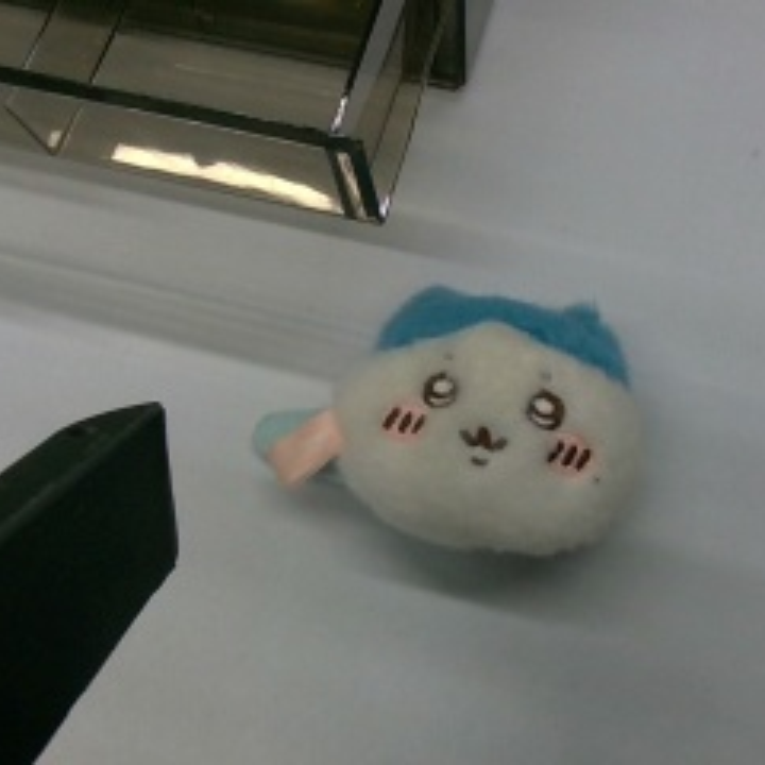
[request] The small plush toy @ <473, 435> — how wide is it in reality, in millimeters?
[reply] Around 61 mm, I'd say.
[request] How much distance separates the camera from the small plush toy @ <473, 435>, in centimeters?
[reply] Approximately 13.0 cm.
